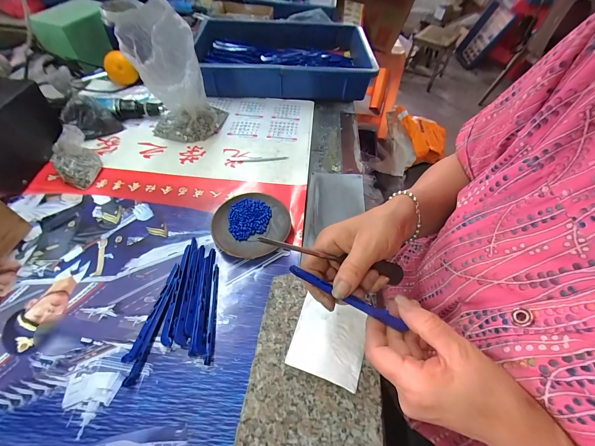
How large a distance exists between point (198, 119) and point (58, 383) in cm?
44.6

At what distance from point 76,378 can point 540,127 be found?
1.659ft

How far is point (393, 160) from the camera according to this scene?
4.458 ft

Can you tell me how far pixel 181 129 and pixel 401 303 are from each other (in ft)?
1.66

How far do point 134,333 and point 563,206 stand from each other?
0.43 metres

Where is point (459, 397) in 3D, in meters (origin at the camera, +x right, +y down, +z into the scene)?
(0.107, 0.116, 0.173)

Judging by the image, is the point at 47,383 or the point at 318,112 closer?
the point at 47,383

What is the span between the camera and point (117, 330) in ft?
1.01

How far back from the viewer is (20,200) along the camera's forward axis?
16.25 inches

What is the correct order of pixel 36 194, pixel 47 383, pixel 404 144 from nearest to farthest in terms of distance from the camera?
pixel 47 383 < pixel 36 194 < pixel 404 144

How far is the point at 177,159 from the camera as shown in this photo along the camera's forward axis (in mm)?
487

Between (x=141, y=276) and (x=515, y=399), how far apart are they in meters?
0.40

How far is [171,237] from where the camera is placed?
387 mm

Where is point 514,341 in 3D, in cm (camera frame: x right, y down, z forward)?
(16.6, 9.1, 19.9)

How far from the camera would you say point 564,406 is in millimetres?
168

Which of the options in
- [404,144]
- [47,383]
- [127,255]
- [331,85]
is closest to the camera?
[47,383]

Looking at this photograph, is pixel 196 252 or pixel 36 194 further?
pixel 36 194

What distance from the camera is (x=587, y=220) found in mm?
178

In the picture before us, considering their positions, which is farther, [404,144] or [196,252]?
[404,144]

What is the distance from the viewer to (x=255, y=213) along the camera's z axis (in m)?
0.40

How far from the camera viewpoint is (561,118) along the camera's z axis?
7.95 inches

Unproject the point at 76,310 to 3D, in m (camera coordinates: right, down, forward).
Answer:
(-0.272, 0.107, 0.320)

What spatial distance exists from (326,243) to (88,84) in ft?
2.53
